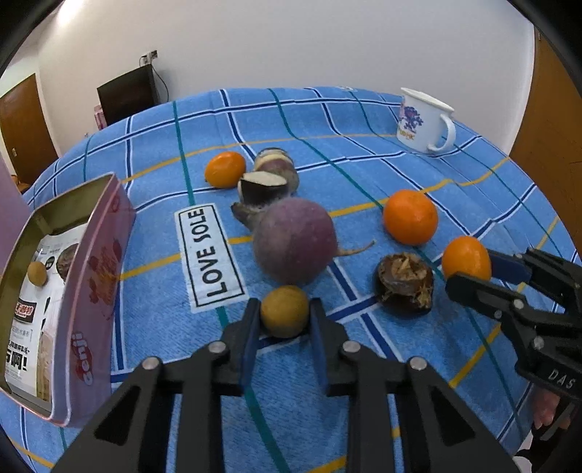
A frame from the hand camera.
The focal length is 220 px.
Give the depth of the small yellow-brown fruit located at (284, 311) relative to the camera. (Unit: inches) Its depth is about 4.1 inches.
is the spot at (402, 371) more distant from the lens than the small orange located at (224, 169) nope
Is the white mug located at (424, 122) farther from the camera than the dark husked fruit located at (406, 284)? yep
From the camera, how far is the open pink tin located at (94, 262), in inches? The camera is 4.2 inches from the open pink tin located at (94, 262).
how far is it the white mug located at (424, 122) to the dark husked fruit located at (406, 284)
(Unit: inches) It's about 11.9 inches.
Depth ordering question: the big purple round fruit located at (295, 240) in front of the spot at (412, 150) relative to the camera? yep
